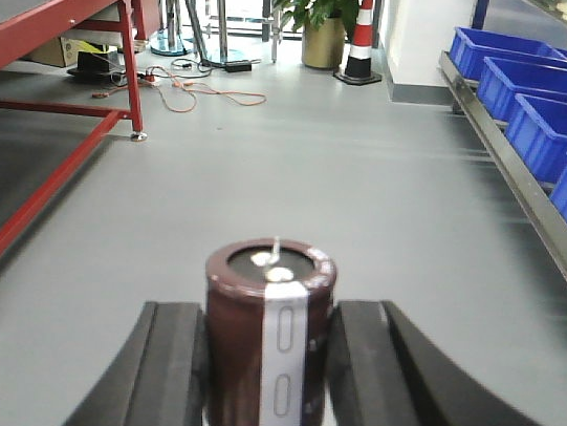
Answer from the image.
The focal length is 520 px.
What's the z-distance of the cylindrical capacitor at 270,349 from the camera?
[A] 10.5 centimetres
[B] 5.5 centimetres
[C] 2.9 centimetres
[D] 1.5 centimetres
A
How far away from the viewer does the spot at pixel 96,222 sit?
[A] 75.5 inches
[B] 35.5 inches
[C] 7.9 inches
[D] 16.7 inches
A
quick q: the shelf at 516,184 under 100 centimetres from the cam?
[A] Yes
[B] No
B
